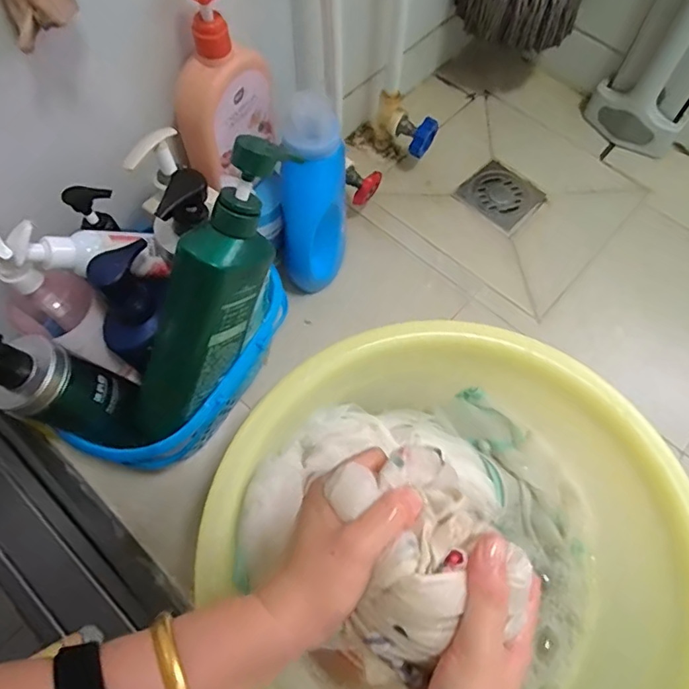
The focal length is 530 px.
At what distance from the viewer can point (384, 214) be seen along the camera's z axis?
743 millimetres

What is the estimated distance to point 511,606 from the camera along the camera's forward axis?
0.937 ft

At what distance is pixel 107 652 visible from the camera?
26.7cm

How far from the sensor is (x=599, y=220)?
748 millimetres

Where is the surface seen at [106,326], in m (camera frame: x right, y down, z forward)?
(-0.213, -0.016, 0.477)

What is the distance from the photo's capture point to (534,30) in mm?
705

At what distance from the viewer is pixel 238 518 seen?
1.375ft

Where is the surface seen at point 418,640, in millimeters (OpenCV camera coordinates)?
(39, 157, 283)

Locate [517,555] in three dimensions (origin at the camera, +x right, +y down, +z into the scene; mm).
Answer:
(97, 118, 298)

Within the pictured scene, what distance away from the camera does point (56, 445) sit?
22.54 inches

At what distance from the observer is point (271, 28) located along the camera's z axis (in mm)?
529

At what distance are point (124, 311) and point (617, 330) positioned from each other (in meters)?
0.58

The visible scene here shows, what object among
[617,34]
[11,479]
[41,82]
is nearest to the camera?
[41,82]

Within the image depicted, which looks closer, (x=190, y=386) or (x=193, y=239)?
(x=193, y=239)

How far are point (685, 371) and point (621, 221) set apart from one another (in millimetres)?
227

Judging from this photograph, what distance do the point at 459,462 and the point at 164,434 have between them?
26.7cm

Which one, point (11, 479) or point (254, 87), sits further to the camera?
point (11, 479)

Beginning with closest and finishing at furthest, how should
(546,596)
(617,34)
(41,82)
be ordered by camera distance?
(41,82), (546,596), (617,34)

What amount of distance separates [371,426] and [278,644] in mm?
240

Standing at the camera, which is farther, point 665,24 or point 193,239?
point 665,24

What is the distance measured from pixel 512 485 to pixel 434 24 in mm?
670

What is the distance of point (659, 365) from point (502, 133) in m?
0.42

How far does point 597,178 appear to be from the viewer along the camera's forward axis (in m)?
0.79
